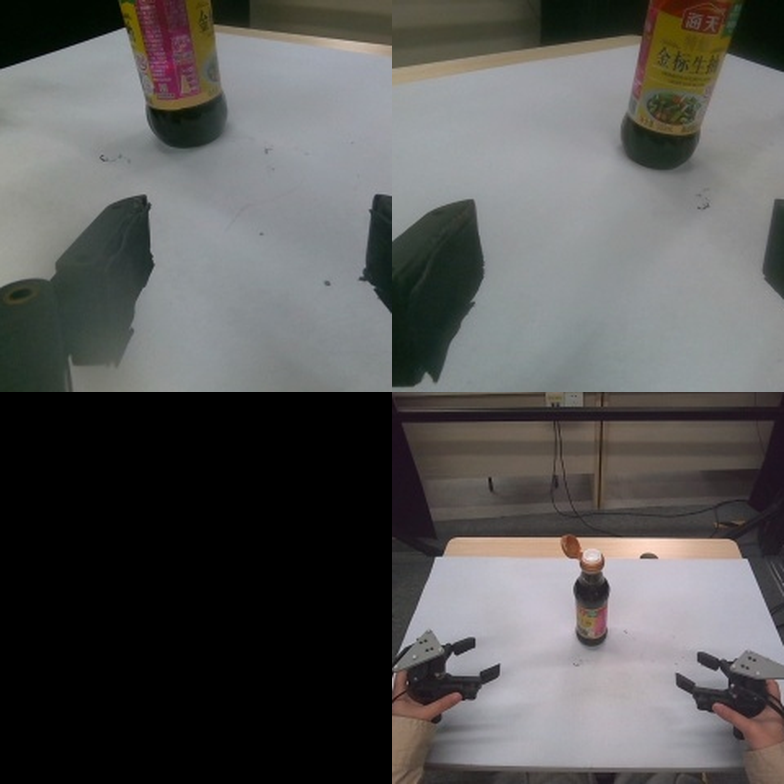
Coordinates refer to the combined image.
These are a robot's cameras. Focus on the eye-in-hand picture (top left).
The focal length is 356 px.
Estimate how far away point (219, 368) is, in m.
0.144
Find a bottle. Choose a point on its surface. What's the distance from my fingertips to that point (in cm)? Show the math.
Where the fingertips would meet: pixel (255, 216), depth ≈ 11.2 cm
Bottle: pixel (180, 69), depth ≈ 24.1 cm
Forward = object depth - fingertip depth = 24.1 - 11.2 = 12.9 cm
Right of the fingertips ≈ -4.1 cm
Down from the fingertips ≈ -9.2 cm
Total distance = √(forward² + right² + down²) = √(12.9² + (-4.1)² + (-9.2)²) = 16.4 cm
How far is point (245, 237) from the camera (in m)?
0.199
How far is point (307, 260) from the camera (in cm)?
18.2
